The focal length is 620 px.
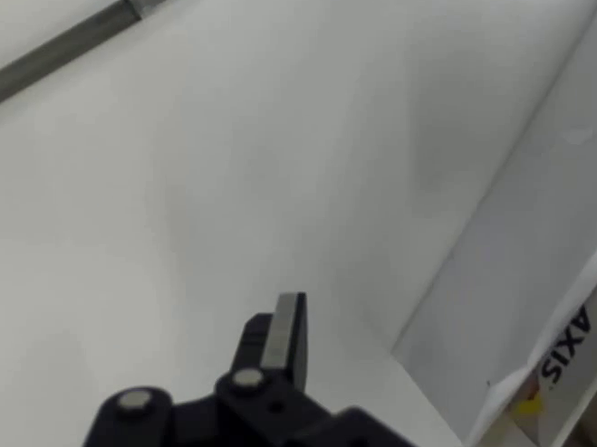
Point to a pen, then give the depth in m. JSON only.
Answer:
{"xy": [24, 81], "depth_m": 0.201}

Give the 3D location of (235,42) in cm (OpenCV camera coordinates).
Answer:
(-2.1, -6.0, 21.1)

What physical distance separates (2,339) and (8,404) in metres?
0.024

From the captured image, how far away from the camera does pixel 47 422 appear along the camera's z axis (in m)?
0.228

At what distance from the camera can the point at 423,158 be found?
230 mm

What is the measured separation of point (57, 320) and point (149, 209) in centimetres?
5.0

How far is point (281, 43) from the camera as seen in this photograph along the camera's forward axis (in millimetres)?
213

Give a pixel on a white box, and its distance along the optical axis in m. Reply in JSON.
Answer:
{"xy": [550, 167], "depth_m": 0.203}

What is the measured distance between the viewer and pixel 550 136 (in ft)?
0.704

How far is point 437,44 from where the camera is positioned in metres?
0.222

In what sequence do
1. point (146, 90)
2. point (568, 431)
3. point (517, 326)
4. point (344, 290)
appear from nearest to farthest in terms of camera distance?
point (568, 431)
point (517, 326)
point (146, 90)
point (344, 290)

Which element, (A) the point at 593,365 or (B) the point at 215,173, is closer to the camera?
(A) the point at 593,365

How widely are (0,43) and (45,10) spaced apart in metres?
0.017

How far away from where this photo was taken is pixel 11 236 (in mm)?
213

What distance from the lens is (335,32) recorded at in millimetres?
216

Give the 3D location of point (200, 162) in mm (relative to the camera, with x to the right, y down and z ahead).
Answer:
(-33, -21, 218)

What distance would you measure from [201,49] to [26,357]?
122 mm

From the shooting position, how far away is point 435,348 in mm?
214

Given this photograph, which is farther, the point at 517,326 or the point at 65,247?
the point at 65,247
